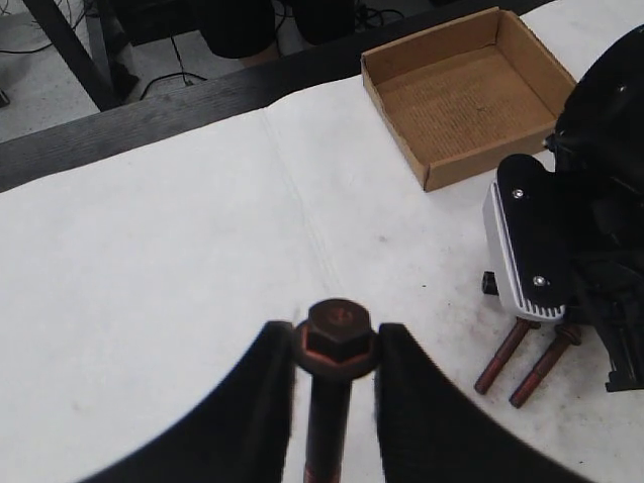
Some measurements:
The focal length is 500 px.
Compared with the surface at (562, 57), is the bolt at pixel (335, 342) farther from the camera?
No

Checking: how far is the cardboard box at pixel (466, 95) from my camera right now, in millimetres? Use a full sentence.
From where the picture was taken, the cardboard box at pixel (466, 95) is about 495 mm away.

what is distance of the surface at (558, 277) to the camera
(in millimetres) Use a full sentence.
The distance from the camera to the surface at (558, 277) is 240 mm.

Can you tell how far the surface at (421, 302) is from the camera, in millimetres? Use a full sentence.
Judging by eye, the surface at (421, 302) is 397 mm from the camera.

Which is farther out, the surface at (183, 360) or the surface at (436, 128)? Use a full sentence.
Measured from the camera, the farther of the surface at (183, 360) and the surface at (436, 128) is the surface at (436, 128).

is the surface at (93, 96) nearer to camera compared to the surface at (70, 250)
No

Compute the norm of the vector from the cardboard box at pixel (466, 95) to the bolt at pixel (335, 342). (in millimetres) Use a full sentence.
As the crow flies, the cardboard box at pixel (466, 95) to the bolt at pixel (335, 342) is 449 mm.

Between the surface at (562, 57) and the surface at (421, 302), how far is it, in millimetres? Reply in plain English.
Straight-line distance, the surface at (421, 302) to the surface at (562, 57): 312 mm.

